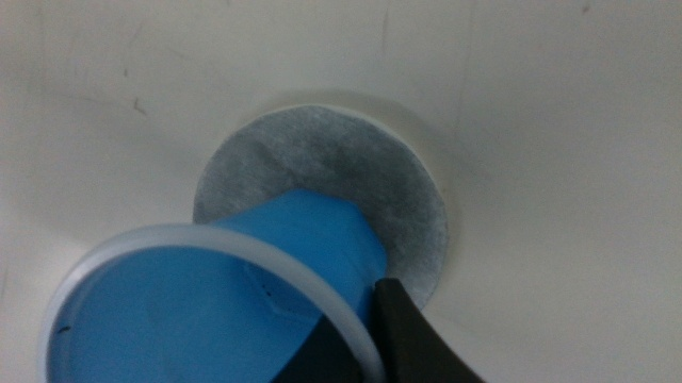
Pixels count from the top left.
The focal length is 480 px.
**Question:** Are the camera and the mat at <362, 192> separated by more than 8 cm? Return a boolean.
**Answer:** true

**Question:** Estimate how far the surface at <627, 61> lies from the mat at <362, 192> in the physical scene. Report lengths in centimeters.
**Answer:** Around 8.6 cm.

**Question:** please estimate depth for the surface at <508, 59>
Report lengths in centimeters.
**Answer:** About 14.4 cm from the camera.

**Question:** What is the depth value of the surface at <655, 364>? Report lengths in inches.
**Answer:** About 6.3 in.

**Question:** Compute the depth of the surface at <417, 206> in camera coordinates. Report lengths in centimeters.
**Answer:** I'd estimate 15.5 cm.

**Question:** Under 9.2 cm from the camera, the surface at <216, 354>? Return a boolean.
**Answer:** false

